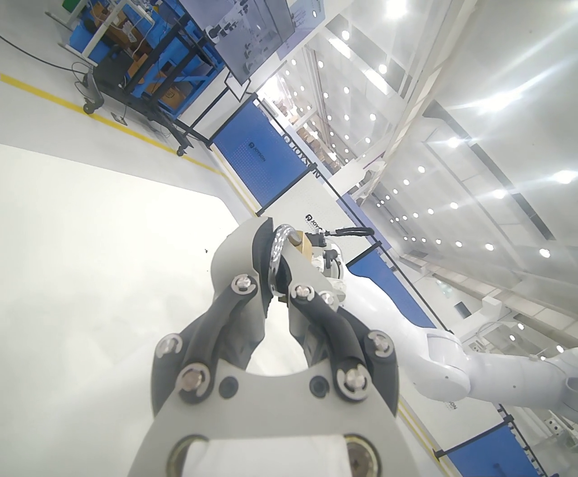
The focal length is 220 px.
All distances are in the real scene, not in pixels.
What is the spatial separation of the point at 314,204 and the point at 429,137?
2.778m

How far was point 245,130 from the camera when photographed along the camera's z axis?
11.381 feet

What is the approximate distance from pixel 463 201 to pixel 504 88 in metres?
2.433

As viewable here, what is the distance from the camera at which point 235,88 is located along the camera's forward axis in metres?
2.623

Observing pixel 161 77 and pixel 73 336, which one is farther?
pixel 161 77

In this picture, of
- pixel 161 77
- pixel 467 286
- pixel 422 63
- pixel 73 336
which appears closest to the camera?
pixel 73 336

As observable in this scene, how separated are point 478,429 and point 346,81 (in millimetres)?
6627

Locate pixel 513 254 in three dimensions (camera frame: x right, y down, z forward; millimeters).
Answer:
(4502, 311, 3869)

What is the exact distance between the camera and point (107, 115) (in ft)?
5.787

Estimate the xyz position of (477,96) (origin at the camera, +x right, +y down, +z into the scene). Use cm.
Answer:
(262.0, -187.9, 262.4)

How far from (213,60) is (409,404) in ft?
17.217

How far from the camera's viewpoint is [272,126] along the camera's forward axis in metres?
3.342

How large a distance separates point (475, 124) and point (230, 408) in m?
4.393

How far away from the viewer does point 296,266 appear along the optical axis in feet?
0.418

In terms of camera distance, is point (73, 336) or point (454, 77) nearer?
point (73, 336)

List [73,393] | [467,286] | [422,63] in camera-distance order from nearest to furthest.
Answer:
[73,393] → [422,63] → [467,286]

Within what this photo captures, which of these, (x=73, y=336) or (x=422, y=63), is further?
(x=422, y=63)

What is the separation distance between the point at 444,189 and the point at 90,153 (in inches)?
225.47

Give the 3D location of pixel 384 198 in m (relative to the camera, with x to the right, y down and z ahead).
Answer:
(3.153, -1.208, 6.463)

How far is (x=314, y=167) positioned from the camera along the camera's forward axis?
124.98 inches

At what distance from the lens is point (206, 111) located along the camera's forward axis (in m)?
2.856

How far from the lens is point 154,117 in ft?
7.345

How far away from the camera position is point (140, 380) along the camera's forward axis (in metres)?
0.234
